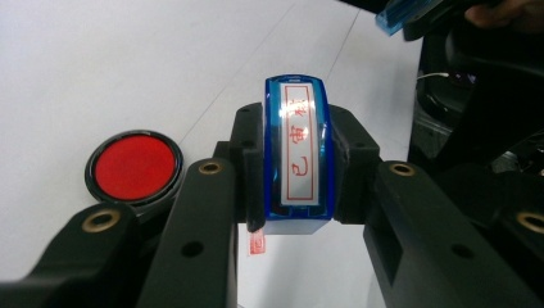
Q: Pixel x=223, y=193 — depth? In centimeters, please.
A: 6.9 centimeters
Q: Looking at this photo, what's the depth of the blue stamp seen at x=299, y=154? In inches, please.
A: 3.7 inches
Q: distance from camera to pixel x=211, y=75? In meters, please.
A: 0.296 meters
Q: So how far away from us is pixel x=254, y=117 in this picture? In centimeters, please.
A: 10.3 centimeters
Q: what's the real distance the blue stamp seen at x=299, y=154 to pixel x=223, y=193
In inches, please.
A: 1.3 inches
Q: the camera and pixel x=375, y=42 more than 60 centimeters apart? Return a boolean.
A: false
